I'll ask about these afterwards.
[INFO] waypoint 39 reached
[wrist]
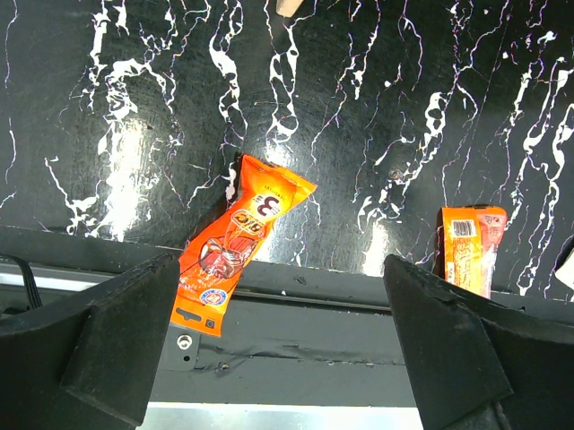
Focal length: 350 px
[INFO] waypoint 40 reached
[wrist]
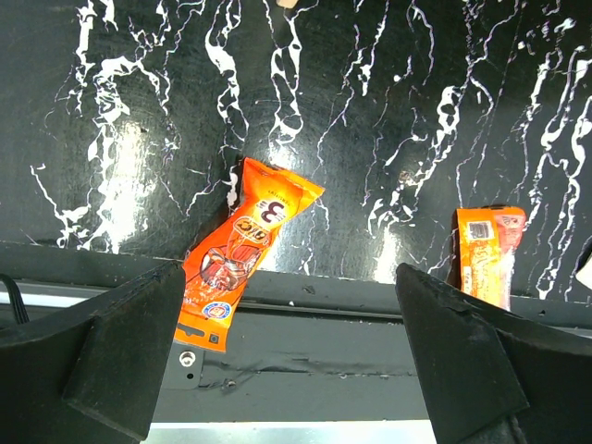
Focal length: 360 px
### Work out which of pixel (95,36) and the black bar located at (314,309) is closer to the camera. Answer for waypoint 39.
Pixel (95,36) is nearer.

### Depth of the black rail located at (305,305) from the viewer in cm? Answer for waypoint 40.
It's about 37.3 cm away.

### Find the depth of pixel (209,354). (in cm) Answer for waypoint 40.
It's about 34.2 cm away.

